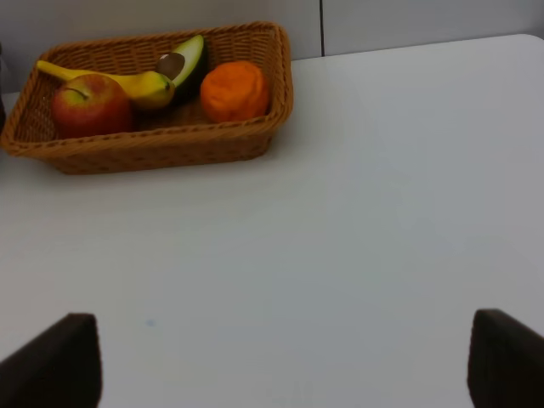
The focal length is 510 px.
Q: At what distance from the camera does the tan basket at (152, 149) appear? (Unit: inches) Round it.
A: 20 inches
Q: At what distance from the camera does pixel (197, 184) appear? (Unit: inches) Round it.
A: 21 inches
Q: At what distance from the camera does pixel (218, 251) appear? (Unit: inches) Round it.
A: 18 inches
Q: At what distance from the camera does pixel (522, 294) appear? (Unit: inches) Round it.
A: 16 inches
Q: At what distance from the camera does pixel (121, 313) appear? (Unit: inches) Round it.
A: 17 inches
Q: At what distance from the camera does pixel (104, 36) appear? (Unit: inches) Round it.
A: 25 inches
